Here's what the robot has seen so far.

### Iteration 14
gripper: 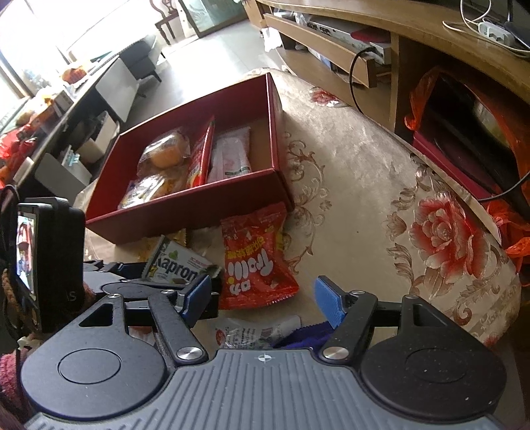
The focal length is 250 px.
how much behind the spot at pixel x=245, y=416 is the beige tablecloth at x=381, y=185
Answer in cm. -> 19.9 centimeters.
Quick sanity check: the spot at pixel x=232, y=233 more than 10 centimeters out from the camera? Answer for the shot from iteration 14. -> Yes.
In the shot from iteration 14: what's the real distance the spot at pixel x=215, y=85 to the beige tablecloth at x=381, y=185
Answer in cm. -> 118.6 centimeters.

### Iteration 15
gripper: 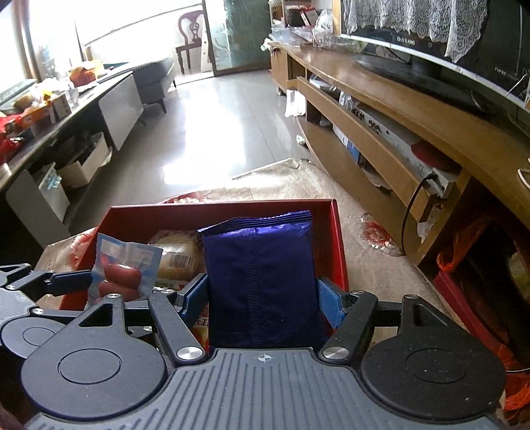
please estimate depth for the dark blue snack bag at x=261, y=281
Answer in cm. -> 13.0 centimeters.
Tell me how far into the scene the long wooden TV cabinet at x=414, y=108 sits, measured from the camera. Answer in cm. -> 32.1 centimeters.

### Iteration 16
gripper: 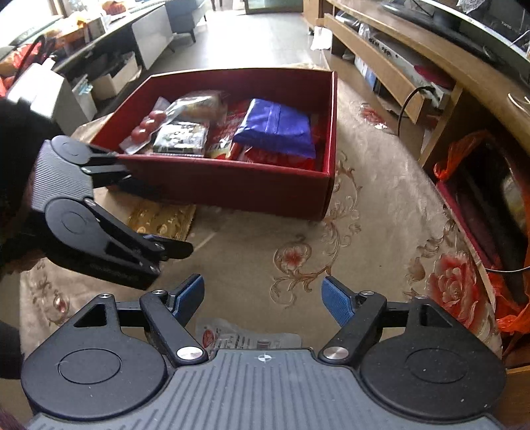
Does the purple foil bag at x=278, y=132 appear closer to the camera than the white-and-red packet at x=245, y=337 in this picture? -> No.
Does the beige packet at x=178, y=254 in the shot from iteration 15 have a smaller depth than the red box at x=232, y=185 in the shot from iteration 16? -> No.
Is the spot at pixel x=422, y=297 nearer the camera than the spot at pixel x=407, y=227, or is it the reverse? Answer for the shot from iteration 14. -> The spot at pixel x=422, y=297.
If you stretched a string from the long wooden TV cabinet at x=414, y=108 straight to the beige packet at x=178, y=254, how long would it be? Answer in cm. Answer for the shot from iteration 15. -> 40.8 centimeters.
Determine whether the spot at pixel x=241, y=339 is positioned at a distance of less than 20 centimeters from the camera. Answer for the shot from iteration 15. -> Yes.
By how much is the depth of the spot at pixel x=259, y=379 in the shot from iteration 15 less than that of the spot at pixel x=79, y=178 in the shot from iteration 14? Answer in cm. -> 63.6 centimeters.
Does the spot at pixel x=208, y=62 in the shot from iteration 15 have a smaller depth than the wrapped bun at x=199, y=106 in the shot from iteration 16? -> No.
